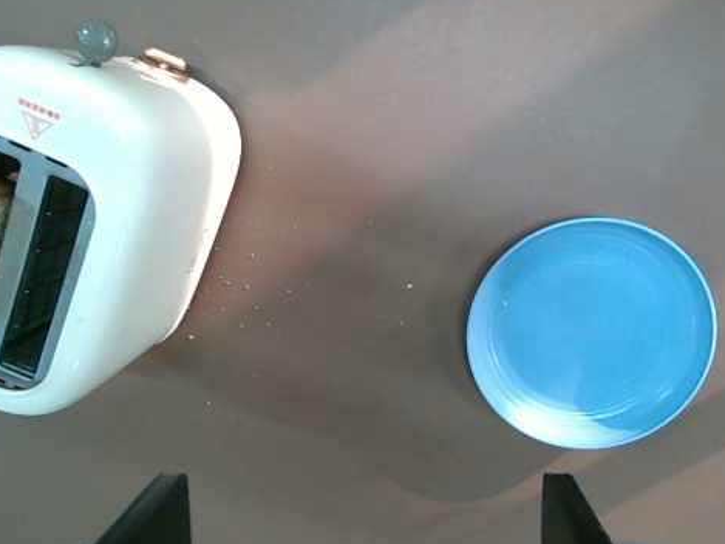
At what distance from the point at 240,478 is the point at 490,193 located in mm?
350

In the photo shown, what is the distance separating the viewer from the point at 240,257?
0.517 metres

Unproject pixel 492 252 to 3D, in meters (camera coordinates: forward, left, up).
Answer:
(0.489, -0.108, 0.016)

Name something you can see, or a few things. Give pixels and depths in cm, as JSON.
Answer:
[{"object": "toaster", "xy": [124, 192], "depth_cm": 34.4}]

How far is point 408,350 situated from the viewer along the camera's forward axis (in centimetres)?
52.0

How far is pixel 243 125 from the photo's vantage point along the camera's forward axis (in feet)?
1.600

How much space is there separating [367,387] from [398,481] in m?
0.098

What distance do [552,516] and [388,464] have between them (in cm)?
43.1

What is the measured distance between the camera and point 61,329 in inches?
14.65

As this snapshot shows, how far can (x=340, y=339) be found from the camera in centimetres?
52.5

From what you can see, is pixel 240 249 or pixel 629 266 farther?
pixel 240 249

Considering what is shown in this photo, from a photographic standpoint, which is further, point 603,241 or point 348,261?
point 348,261

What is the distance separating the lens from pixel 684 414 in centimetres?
50.7

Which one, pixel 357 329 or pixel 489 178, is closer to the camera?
pixel 489 178

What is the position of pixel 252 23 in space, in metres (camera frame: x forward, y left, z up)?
(0.466, 0.085, 0.193)

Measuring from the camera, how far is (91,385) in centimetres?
40.2

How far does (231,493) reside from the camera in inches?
22.81

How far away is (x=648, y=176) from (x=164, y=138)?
357mm
